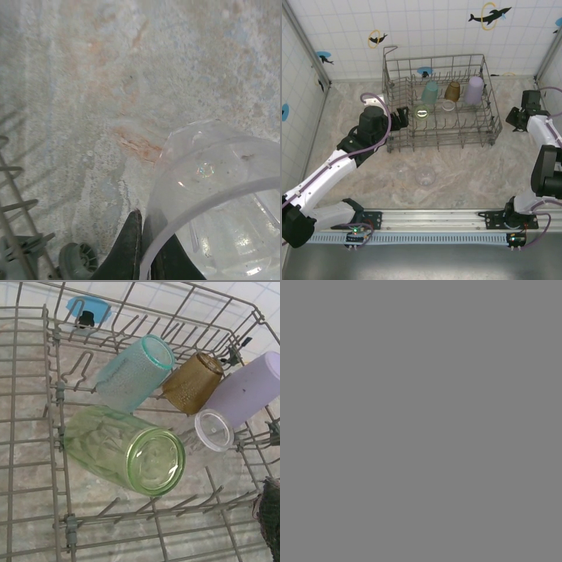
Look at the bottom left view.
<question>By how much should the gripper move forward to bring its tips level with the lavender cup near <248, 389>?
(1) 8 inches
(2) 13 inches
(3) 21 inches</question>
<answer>(2)</answer>
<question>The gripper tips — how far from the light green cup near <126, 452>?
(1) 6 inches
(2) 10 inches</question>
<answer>(1)</answer>
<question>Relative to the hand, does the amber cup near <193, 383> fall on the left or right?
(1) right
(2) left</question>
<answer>(1)</answer>
